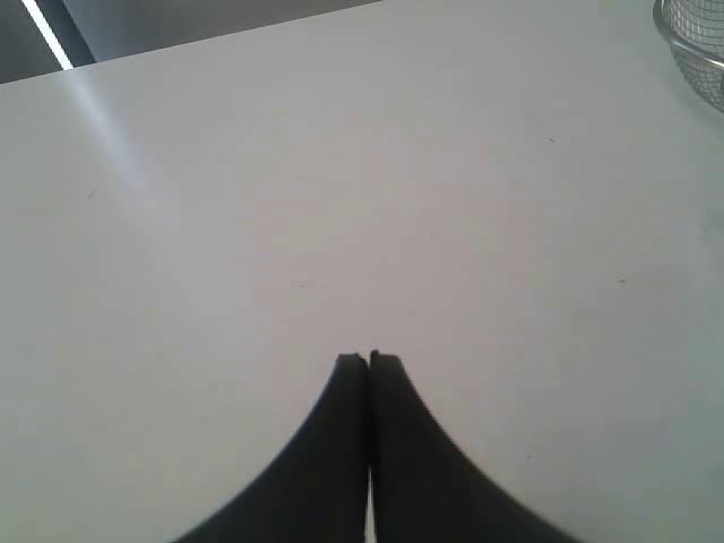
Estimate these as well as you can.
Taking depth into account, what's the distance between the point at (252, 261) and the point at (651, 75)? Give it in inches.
13.1 inches
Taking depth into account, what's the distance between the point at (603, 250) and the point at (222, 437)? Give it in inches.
8.7 inches
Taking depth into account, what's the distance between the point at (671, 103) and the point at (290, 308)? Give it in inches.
12.0 inches
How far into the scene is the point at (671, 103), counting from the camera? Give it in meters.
0.398 meters
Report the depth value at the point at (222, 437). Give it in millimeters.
262 millimeters
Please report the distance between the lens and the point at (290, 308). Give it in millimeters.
316 millimeters
